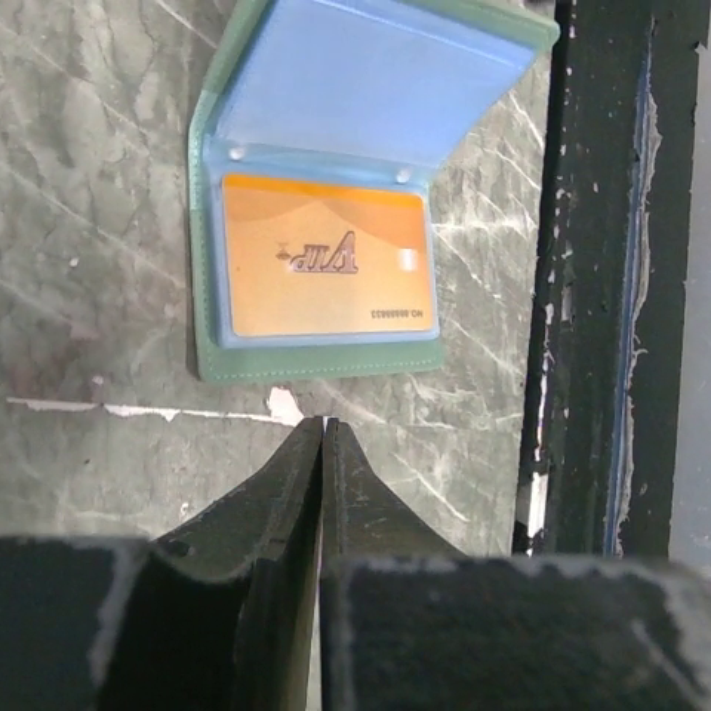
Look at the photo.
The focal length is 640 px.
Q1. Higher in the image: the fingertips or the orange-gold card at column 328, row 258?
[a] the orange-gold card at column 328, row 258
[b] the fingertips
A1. [a] the orange-gold card at column 328, row 258

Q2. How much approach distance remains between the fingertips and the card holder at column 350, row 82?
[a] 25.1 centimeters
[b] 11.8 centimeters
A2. [b] 11.8 centimeters

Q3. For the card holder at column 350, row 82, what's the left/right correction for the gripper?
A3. 0.5 centimeters to the right

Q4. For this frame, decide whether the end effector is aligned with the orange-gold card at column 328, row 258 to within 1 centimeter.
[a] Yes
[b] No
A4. [b] No

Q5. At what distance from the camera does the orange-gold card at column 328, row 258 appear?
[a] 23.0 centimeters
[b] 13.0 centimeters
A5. [a] 23.0 centimeters

